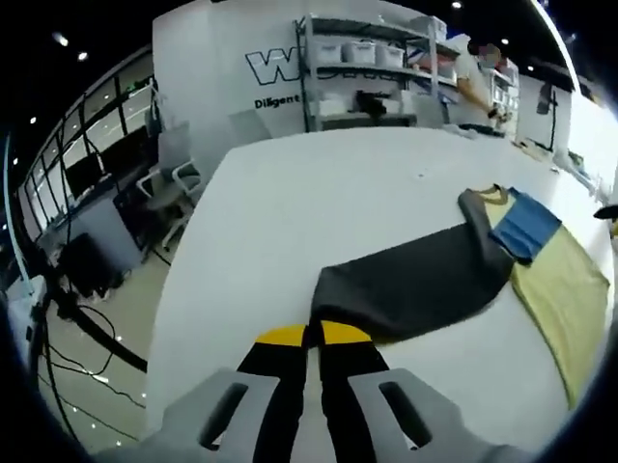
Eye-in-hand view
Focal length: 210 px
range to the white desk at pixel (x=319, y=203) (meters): 0.34
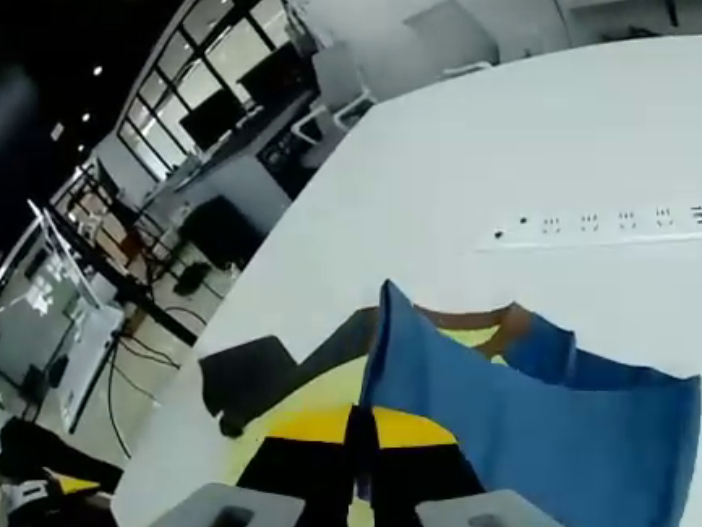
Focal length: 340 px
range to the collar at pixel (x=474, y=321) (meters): 0.29
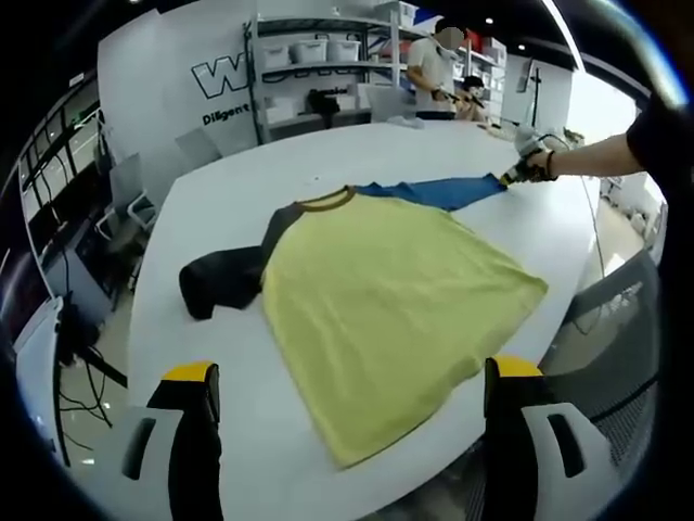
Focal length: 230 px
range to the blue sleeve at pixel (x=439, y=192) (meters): 0.48
